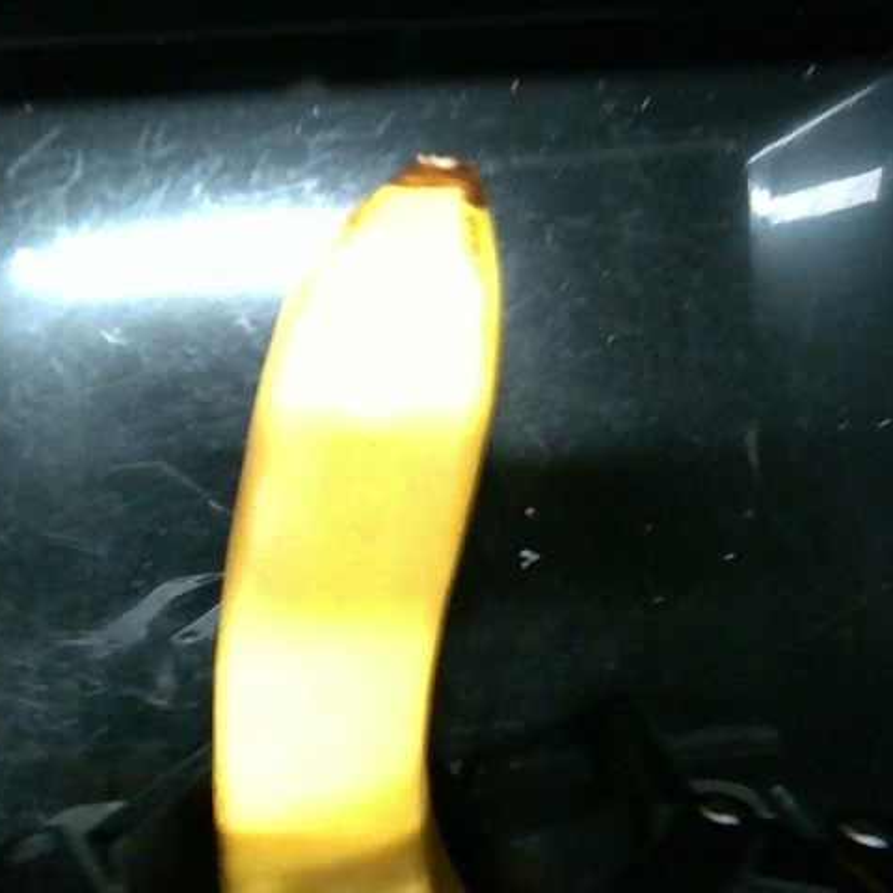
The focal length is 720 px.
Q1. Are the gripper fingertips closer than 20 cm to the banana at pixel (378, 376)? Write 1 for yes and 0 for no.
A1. 1

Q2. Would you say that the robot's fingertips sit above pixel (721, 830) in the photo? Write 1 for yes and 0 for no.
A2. 1

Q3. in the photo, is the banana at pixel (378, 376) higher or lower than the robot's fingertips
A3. higher

